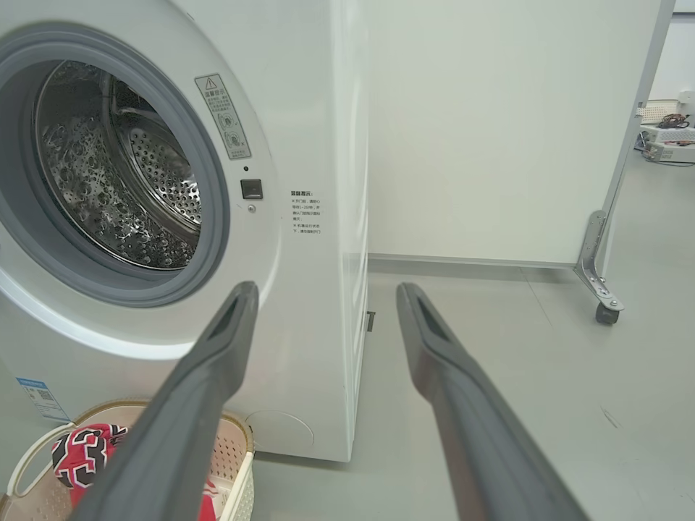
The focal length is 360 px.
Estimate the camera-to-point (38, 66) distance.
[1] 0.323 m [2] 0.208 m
[1]
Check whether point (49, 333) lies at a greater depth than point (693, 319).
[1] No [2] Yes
[1]
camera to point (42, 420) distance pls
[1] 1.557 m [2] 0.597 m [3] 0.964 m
[2]
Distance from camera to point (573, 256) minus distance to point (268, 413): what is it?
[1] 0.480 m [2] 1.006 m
[1]
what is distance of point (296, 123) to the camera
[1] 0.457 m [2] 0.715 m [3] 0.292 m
[3]
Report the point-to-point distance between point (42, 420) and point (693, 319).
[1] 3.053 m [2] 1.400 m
[2]
